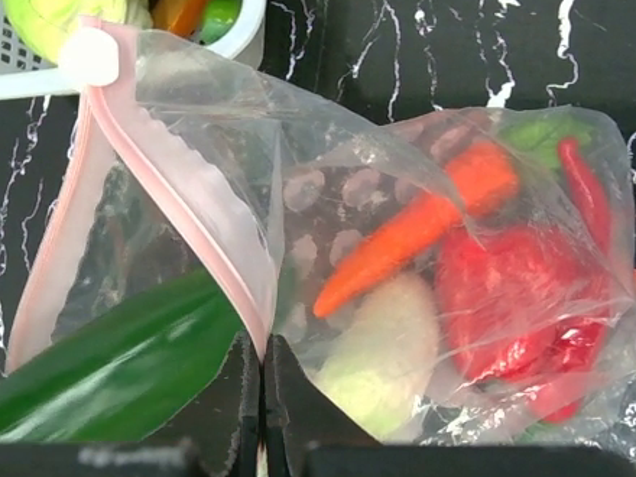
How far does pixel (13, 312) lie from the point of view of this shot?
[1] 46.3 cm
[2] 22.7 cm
1

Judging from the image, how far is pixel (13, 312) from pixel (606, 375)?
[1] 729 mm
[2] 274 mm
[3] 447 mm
3

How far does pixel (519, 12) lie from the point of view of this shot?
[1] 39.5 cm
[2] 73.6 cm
1

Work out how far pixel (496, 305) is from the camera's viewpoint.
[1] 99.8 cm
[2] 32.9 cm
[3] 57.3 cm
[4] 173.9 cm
2

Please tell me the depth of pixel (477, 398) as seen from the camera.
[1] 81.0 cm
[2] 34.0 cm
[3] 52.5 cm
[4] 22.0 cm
2

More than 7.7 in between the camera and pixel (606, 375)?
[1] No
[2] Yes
2

